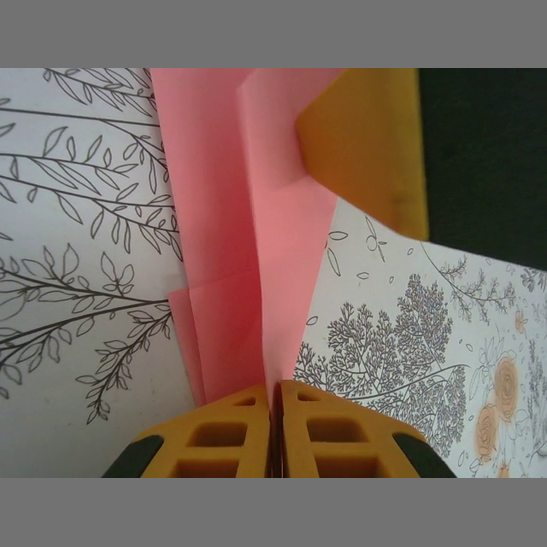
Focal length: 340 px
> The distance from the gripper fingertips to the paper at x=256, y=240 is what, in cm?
about 4.5 cm
